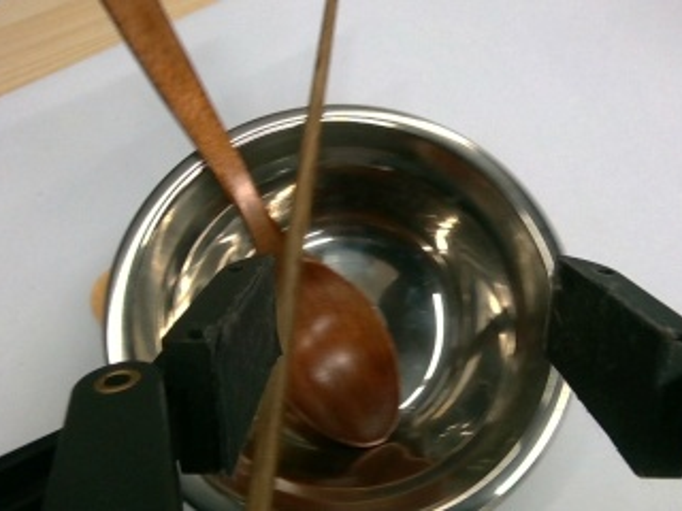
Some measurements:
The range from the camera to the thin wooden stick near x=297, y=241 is 13.1 centimeters.
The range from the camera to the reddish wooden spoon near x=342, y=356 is 14.9 centimeters.
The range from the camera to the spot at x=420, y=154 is 16.4 centimeters.
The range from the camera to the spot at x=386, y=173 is 17.2 centimeters.
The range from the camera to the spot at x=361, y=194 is 17.9 centimeters.
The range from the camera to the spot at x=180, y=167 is 15.0 centimeters.
